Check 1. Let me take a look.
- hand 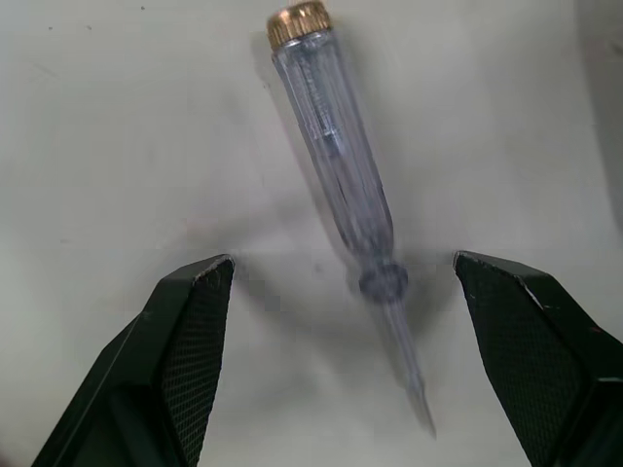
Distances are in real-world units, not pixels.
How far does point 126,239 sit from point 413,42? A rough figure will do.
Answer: 87 millimetres
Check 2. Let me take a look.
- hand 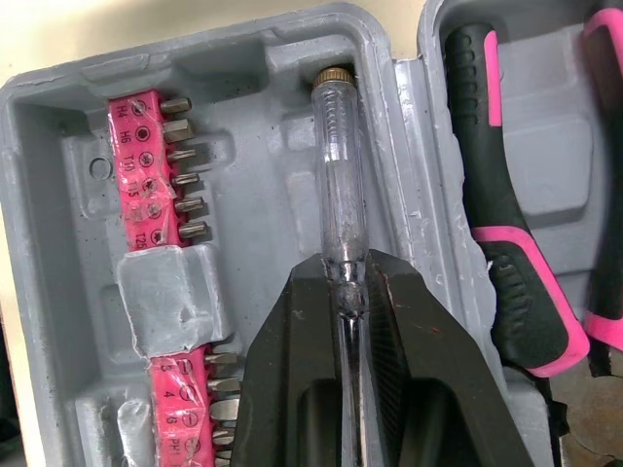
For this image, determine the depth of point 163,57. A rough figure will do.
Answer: 106 millimetres
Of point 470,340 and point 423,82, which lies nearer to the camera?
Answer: point 470,340
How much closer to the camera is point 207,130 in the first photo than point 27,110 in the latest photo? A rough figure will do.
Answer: 20 millimetres
